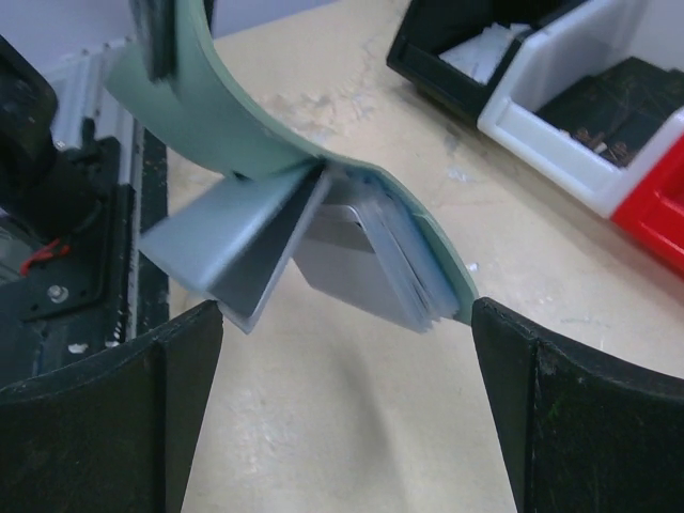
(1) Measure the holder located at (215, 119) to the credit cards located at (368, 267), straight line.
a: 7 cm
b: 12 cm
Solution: a
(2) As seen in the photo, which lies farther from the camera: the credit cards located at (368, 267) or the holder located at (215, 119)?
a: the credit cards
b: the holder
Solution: a
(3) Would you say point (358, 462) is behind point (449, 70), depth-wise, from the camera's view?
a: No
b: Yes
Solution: a
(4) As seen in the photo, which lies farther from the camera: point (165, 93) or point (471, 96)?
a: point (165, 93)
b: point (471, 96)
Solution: b
